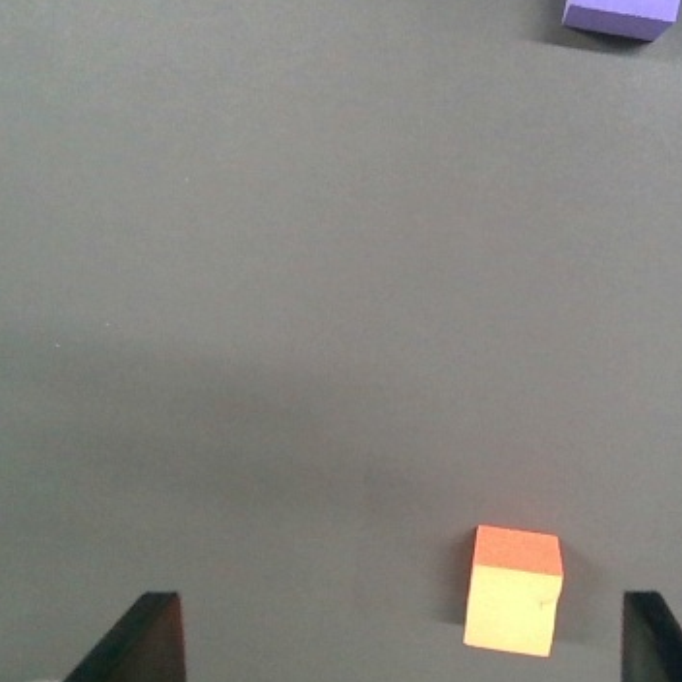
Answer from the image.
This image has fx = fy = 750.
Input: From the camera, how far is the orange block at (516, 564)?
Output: Somewhere near 50.9 cm.
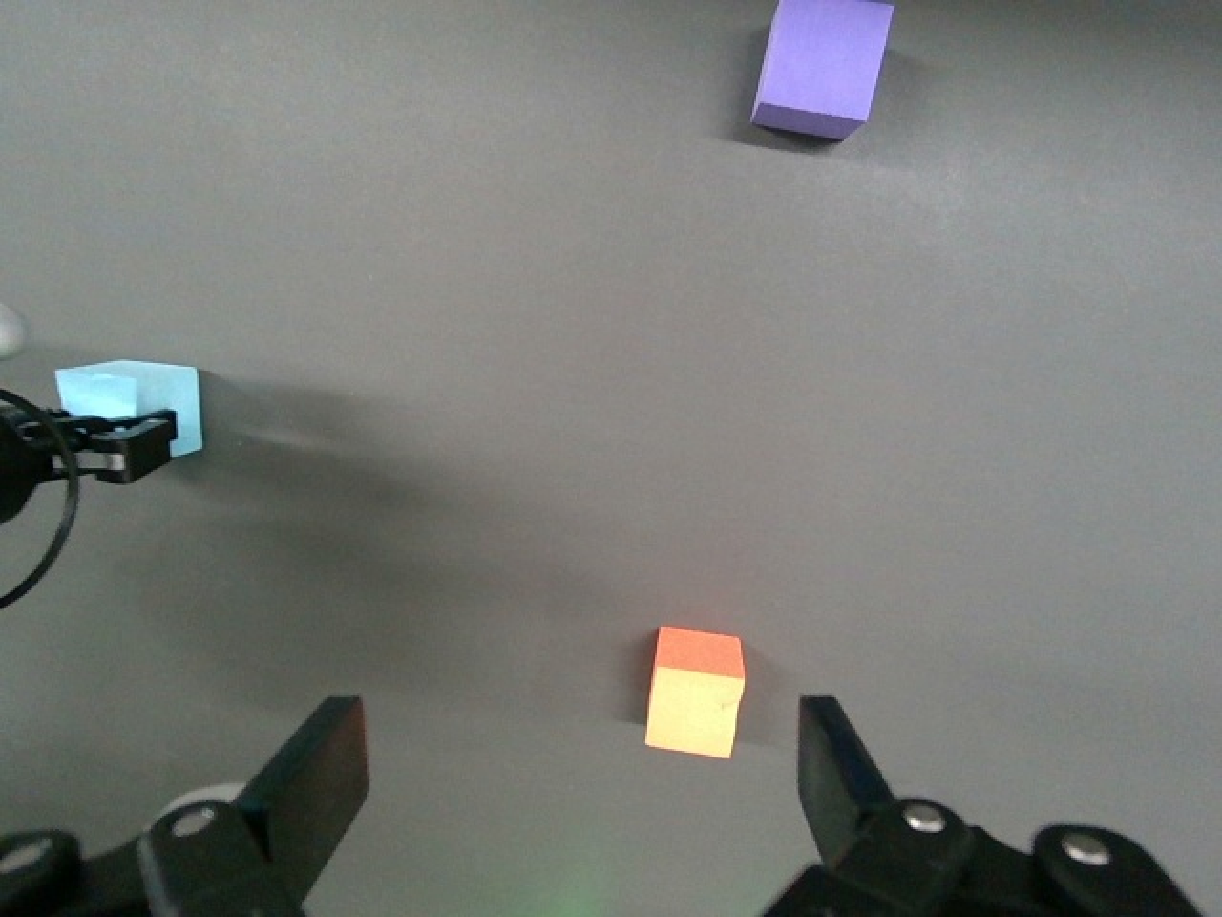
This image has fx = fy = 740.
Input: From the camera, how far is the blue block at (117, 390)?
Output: Somewhere near 48.2 cm.
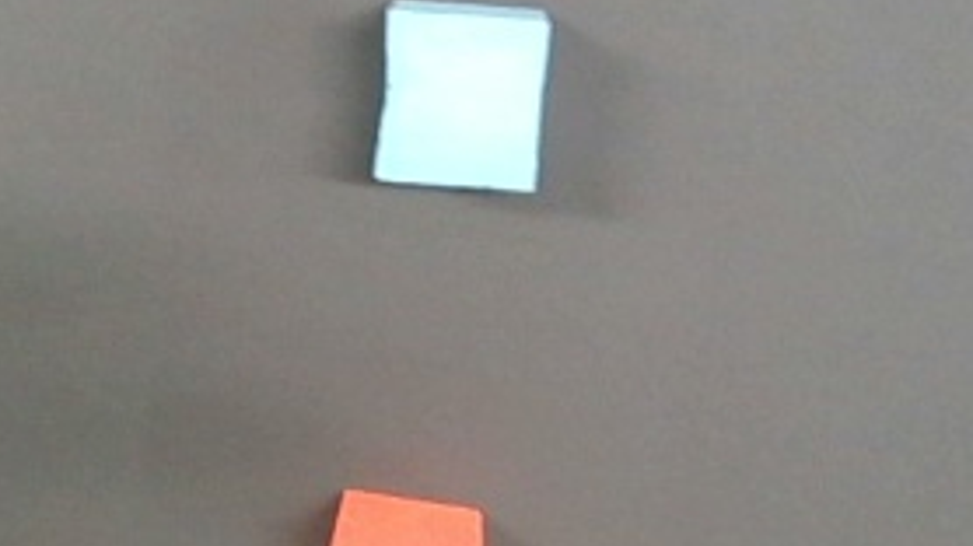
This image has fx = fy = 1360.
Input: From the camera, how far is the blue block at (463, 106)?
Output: Somewhere near 48.8 cm.
